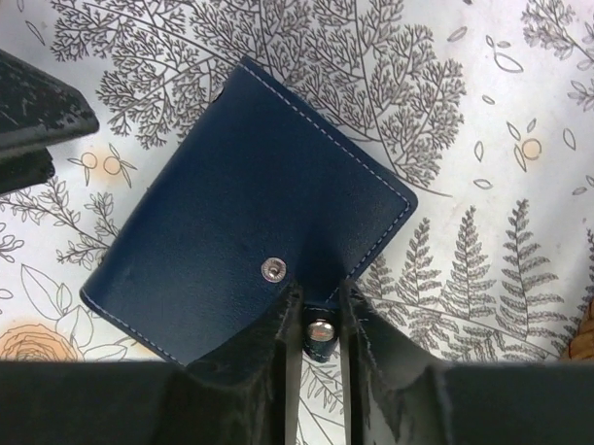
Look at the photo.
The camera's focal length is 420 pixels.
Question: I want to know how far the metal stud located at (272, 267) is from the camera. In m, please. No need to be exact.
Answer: ~0.14 m

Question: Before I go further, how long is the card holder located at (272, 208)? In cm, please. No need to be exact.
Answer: ~10 cm

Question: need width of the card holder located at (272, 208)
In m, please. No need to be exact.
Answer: ~0.07 m

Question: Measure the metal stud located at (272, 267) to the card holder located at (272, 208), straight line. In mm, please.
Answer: ~20 mm

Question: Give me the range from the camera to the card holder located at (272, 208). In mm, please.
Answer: ~140 mm

